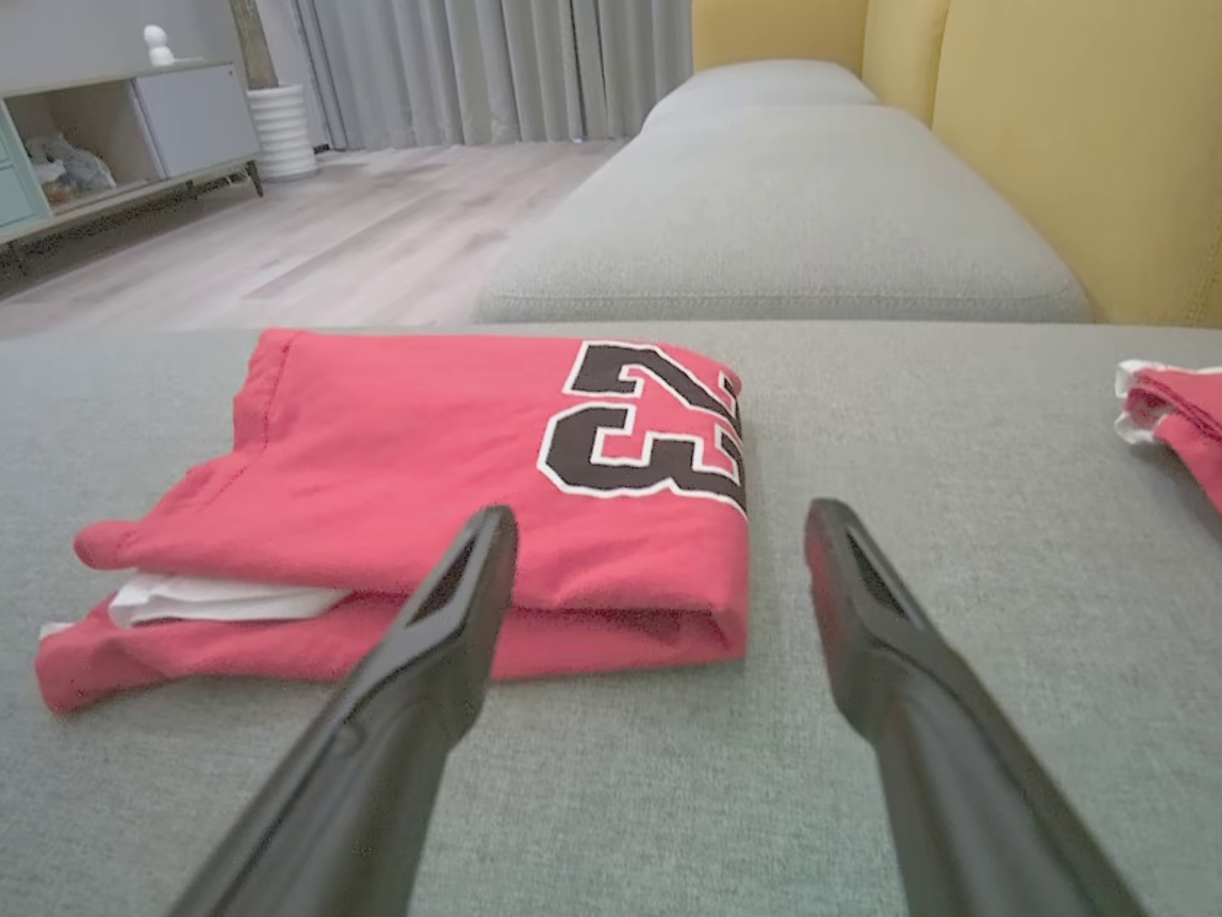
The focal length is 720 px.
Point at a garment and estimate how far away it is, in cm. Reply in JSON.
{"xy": [418, 467], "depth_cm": 24.0}
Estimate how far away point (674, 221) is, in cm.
68.5
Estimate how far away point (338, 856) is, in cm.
5.7
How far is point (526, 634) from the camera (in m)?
0.200
